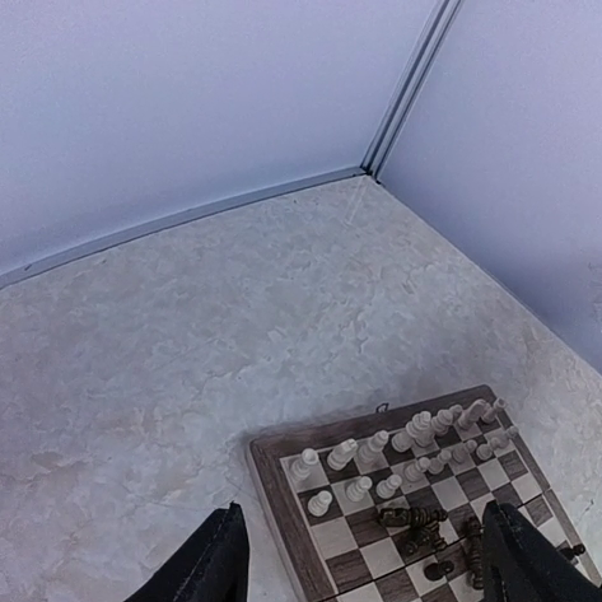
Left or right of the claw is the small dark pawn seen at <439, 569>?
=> right
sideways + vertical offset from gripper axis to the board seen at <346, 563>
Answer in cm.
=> 0.9 to the left and 22.8 down
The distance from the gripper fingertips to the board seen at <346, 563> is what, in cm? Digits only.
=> 26.2
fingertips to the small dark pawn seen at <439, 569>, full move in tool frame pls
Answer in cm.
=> 6.6 to the right, 24.6 down and 13.1 forward
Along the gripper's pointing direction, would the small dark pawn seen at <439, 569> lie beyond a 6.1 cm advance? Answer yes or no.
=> Yes.
